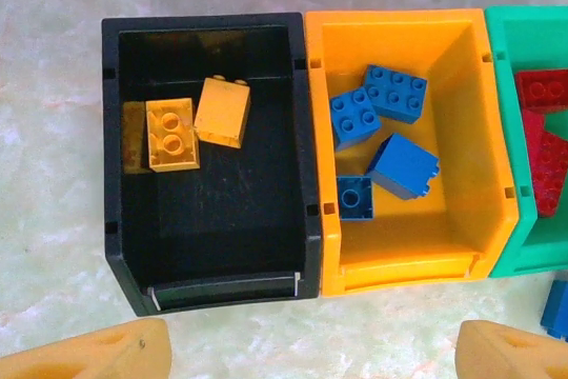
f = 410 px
If a curtain were drawn across the photo starting from the right edge, would the stray blue brick at pixel column 396, row 93 be hidden before the centre is?
yes
If I poke the right side of the yellow brick at pixel column 222, row 111, as seen in the image, does it move closer to the blue lego at pixel column 403, row 168?
no
Lit by the same flash from equal distance, which of the blue lego at pixel column 403, row 168 or the orange bin at pixel column 447, row 235 would block less of the light?
the blue lego
